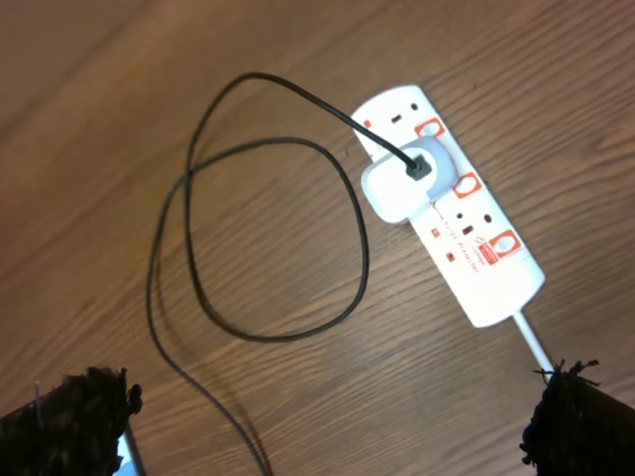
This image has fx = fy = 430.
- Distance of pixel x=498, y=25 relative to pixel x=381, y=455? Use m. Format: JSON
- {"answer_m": 0.381}
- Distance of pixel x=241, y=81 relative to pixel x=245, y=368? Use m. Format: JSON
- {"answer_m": 0.286}
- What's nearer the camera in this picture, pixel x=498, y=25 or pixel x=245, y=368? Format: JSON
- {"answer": "pixel x=498, y=25"}
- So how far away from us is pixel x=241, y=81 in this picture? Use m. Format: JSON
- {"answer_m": 0.437}
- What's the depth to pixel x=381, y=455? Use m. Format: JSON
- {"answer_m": 0.372}
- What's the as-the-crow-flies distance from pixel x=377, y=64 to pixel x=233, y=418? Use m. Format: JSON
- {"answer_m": 0.364}
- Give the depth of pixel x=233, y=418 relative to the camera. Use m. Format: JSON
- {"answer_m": 0.424}
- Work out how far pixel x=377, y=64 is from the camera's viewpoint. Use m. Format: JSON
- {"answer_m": 0.386}
